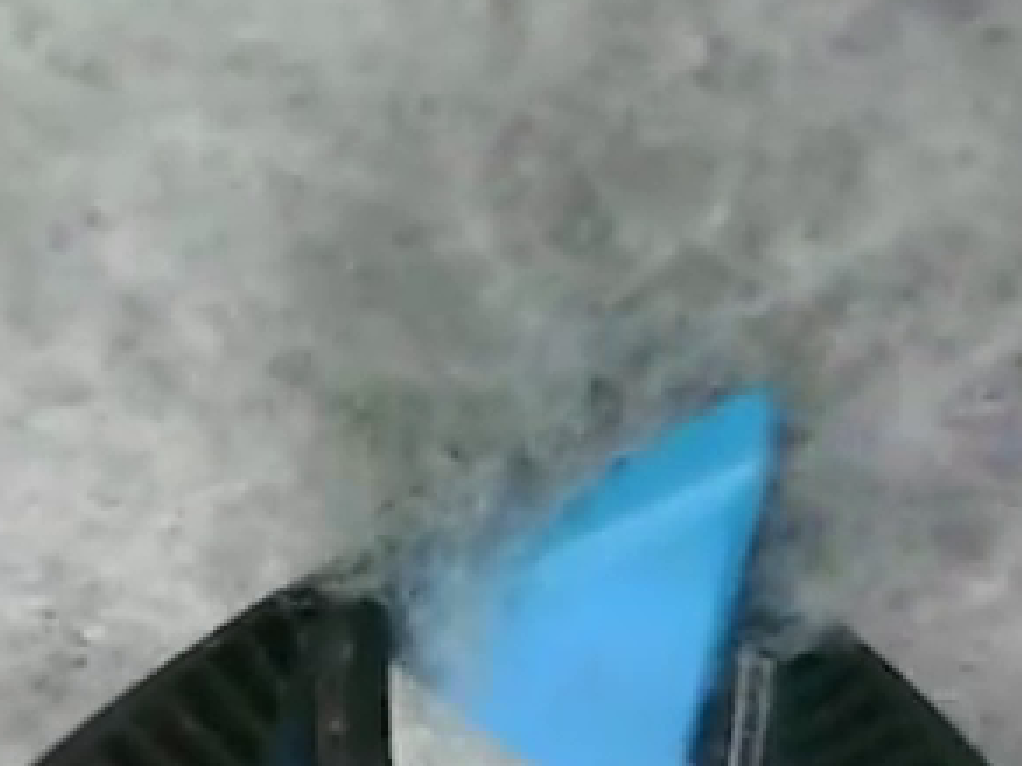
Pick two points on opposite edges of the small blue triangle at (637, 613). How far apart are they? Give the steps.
True span: about 2.0 cm
Edge pixels: (467, 575), (729, 635)
Apparent span = sqrt((729 - 467)^2 + (635 - 575)^2) = 269 px
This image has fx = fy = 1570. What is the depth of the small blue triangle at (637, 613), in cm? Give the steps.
Distance from the camera = focal length * true span / apparent span = 1570 * 2.0 / 269 = 11.7 cm
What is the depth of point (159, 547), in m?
0.118
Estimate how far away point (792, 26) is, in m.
0.089
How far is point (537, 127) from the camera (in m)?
0.094
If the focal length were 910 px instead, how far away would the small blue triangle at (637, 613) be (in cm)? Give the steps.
Distance from the camera = focal length * true span / apparent span = 910 * 2.0 / 269 = 6.8 cm
